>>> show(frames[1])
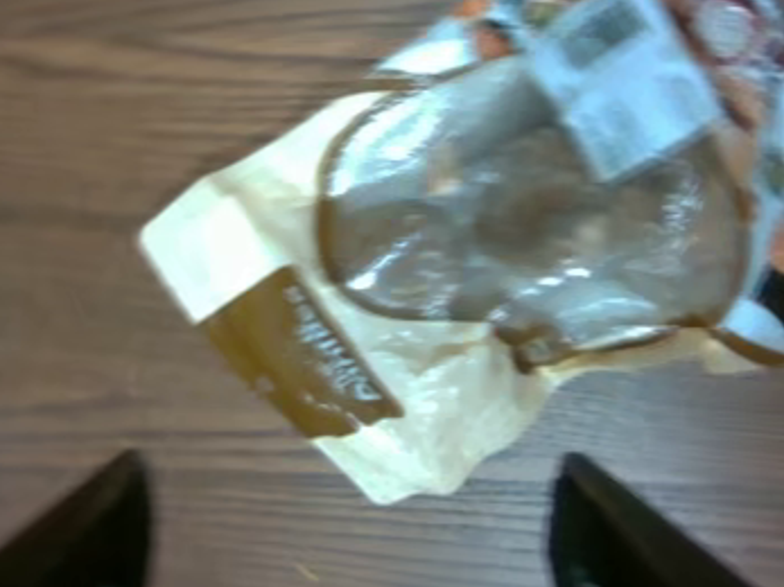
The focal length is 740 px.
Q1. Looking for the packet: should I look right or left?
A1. right

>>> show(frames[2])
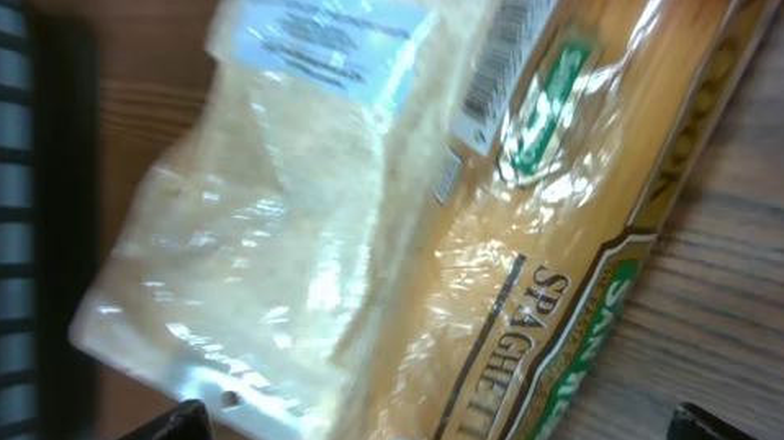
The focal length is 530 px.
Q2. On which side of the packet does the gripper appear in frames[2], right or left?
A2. left

